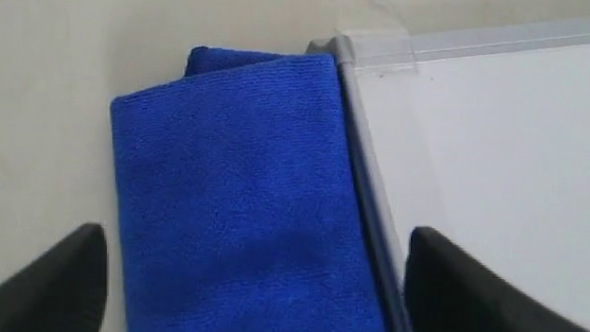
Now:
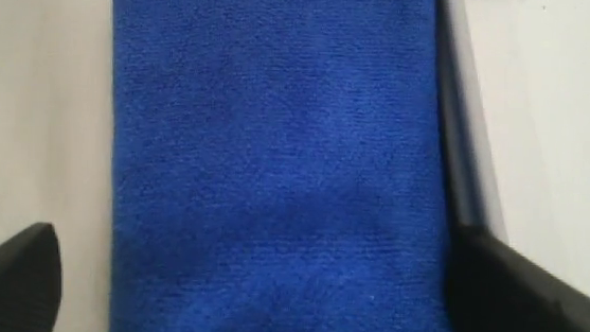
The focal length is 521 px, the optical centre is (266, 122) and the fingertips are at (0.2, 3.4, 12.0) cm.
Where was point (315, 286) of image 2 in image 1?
[271, 308]
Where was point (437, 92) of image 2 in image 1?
[349, 155]
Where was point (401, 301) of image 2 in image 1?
[334, 312]
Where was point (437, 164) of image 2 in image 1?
[352, 206]
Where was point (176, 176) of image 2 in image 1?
[166, 238]
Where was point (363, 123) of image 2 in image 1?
[297, 184]
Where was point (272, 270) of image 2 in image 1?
[239, 299]
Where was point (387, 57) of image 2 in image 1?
[309, 135]
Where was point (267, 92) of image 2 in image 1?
[226, 169]
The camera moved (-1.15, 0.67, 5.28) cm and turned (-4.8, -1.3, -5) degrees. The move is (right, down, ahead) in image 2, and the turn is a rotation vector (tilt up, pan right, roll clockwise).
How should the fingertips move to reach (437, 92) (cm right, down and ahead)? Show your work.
Same point in image 1: (349, 155)
Lens distortion: small
Without the rotation = (349, 155) rotated by (4.8, 1.3, 5) degrees = (360, 119)
Parallax in x = 360 - 437 = -77 px
Pixels from centre = 360 - 266 = 94 px
Depth = (focal length * move right - pixels from centre * move ahead) / parallax = (521 * (-1.15) - 94 * 5.28) / (-77) = (-599.15 - 496.32) / (-77) = -1095.47 / (-77) = 14.2 cm
Right of the camera = (x - centre x) * depth / focal length = (437 - 266) * 14.2 / 521 = 4.7 cm
Down from the camera = (y - centre y) * depth / focal length = (92 - 122) * 14.2 / 521 = -0.8 cm
Offset = (right, down, depth) - fingertips = (4.7, -0.8, 14.2) - (0.2, 3.4, 12.0) = (4.5, -4.2, 2.2) cm
Would closing now pinch that exact spot? no
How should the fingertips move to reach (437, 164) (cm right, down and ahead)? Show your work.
Same point in image 1: (352, 206)
Lens distortion: small
Without the rotation = (352, 206) rotated by (4.8, 1.3, 5) degrees = (357, 170)
Parallax in x = 357 - 437 = -80 px
Pixels from centre = 357 - 266 = 91 px
Depth = (focal length * move right - pixels from centre * move ahead) / parallax = (521 * (-1.15) - 91 * 5.28) / (-80) = (-599.15 - 480.48) / (-80) = -1079.63 / (-80) = 13.5 cm
Right of the camera = (x - centre x) * depth / focal length = (437 - 266) * 13.5 / 521 = 4.4 cm
Down from the camera = (y - centre y) * depth / focal length = (164 - 122) * 13.5 / 521 = 1.1 cm
Offset = (right, down, depth) - fingertips = (4.4, 1.1, 13.5) - (0.2, 3.4, 12.0) = (4.2, -2.3, 1.5) cm
Would closing now pinch that exact spot? no
